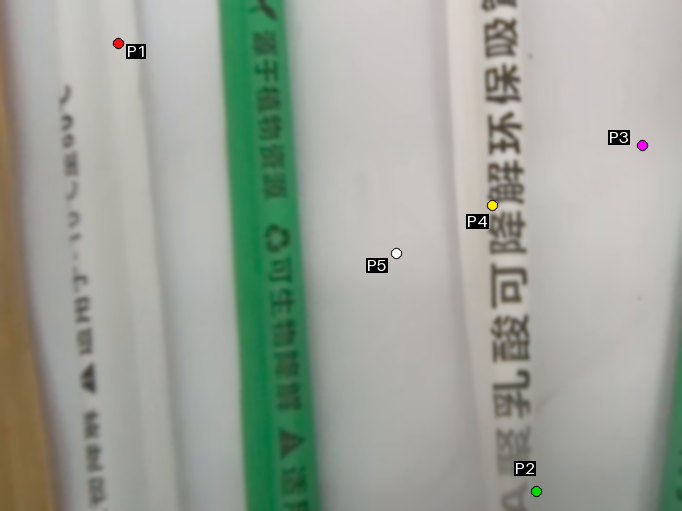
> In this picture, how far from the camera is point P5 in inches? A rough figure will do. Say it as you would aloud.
four inches
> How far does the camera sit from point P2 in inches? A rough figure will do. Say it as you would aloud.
four inches
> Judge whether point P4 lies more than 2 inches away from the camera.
yes
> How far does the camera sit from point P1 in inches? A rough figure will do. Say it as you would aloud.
five inches
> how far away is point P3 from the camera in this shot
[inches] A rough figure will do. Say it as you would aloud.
four inches
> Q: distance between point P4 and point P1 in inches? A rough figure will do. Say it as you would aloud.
three inches
